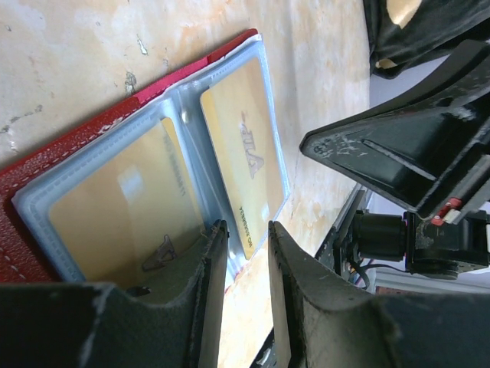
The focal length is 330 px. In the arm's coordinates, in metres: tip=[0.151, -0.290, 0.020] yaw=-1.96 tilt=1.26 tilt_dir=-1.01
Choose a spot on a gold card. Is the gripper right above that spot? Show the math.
Gold card: at (233, 101)
Where the gripper would land: (235, 226)
Error right in the image ≈ -0.009 m
Error up in the image ≈ 0.055 m
Image right, in the arm's axes = (cos(yaw), sin(yaw)) = (cos(-1.96), sin(-1.96)) = (-0.379, -0.925)
Image up, in the arm's axes = (-sin(yaw), cos(yaw)) = (0.925, -0.379)
Move = error right × image right + error up × image up = -0.009 × (-0.379, -0.925) + 0.055 × (0.925, -0.379) = (0.054, -0.013) m
Goal = tip + move = (0.151, -0.290) + (0.054, -0.013) = (0.205, -0.303) m
Distance to move = √(0.054² + (-0.013)²) = 0.056 m
Lined up (within 0.02 m)? 0.056 ≥ 0.02, so no
